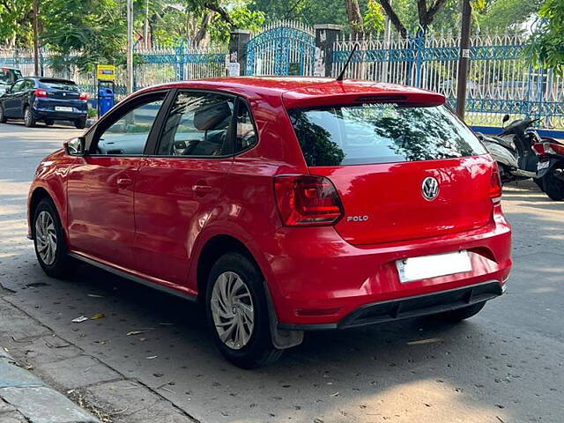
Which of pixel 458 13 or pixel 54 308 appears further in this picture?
pixel 458 13

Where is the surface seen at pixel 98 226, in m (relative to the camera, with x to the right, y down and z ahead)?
(-1.34, 0.11, 5.89)

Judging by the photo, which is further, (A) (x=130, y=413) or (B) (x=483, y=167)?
(B) (x=483, y=167)

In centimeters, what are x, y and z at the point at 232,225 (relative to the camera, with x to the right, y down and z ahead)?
(-28, 8, 450)

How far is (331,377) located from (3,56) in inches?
1607

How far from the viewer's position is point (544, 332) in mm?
5363

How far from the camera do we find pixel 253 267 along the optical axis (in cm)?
443

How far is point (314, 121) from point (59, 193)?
2.79m

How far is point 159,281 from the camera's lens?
5.27 m

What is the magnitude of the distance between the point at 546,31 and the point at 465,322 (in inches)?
370

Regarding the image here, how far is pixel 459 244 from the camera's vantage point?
457 cm

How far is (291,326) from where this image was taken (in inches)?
168

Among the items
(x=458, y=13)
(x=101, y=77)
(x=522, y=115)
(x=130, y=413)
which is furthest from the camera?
(x=458, y=13)

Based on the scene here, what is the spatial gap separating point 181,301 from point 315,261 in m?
2.21

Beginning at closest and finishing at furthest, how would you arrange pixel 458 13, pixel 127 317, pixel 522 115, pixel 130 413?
pixel 130 413 → pixel 127 317 → pixel 522 115 → pixel 458 13

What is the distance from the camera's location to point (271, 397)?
4227mm

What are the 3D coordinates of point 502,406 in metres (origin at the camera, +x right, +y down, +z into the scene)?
(1.12, 0.99, 4.09)

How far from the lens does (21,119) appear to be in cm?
2709

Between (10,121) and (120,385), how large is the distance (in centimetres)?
2599

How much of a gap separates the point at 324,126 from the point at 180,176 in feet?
3.46

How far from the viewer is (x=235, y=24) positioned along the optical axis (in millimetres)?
33188

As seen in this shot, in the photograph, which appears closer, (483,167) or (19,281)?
(483,167)

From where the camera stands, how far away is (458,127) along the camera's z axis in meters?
5.02
